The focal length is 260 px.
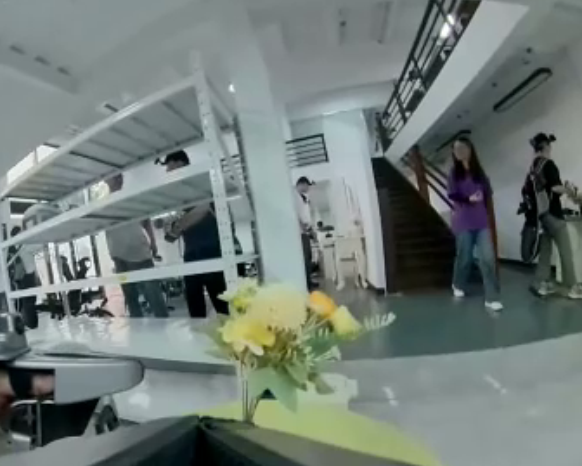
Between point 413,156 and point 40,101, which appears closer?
point 40,101

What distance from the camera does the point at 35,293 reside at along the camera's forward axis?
46.77 inches

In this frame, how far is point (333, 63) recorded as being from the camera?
6621 mm

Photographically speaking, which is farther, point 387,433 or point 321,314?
point 387,433

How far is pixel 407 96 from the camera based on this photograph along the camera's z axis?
216.49 inches

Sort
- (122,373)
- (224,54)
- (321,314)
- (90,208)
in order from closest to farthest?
(122,373), (321,314), (90,208), (224,54)

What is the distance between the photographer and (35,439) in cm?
9.5

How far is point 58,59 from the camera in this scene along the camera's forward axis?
1.453 metres

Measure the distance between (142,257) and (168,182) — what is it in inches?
52.16

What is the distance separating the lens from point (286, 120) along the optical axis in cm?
803.7

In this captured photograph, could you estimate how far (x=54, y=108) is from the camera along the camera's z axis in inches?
71.12

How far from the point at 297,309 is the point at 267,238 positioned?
3.974 ft

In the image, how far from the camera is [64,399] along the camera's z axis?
0.108 meters

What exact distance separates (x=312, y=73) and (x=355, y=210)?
4666 millimetres

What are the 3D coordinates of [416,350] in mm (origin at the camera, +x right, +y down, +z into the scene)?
(871, 728, 1660)

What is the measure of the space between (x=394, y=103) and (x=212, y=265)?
6576mm

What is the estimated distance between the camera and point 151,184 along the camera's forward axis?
1.090 meters

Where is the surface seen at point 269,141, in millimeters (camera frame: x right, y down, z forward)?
(-106, -526, 1516)

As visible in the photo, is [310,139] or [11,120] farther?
[310,139]

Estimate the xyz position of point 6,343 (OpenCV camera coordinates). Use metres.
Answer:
(-0.198, 0.074, 0.101)

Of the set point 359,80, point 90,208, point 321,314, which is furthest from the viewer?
point 359,80

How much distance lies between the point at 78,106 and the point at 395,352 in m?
3.304

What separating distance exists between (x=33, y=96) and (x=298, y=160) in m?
6.298
